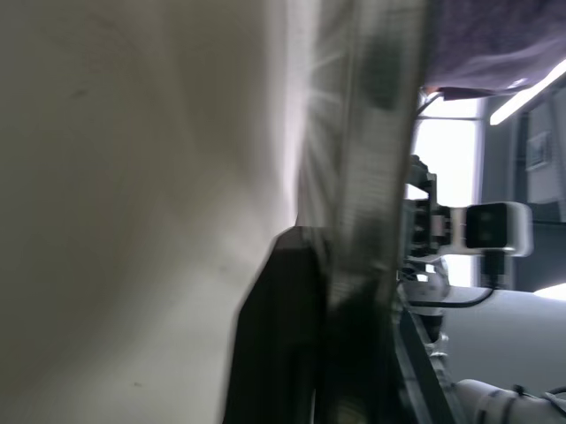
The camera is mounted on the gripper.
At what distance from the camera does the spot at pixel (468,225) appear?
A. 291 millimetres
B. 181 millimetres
A
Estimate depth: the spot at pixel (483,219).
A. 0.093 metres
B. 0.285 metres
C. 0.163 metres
B
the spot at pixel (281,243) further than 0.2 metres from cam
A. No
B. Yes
A
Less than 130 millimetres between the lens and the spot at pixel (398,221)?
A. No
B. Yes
B
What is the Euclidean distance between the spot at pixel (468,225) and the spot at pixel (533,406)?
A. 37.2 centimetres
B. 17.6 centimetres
B
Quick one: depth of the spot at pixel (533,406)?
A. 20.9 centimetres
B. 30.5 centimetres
B
